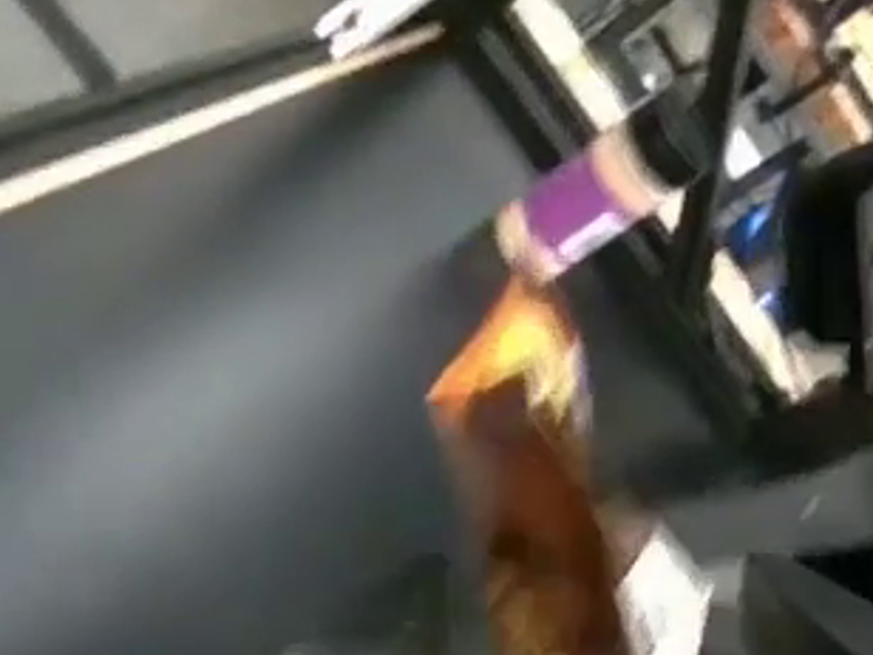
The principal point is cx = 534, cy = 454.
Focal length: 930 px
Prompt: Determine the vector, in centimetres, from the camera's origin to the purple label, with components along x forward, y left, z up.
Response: (46.9, -2.6, 11.4)

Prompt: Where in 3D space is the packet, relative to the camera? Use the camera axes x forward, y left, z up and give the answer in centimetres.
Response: (11.1, -0.9, -1.7)

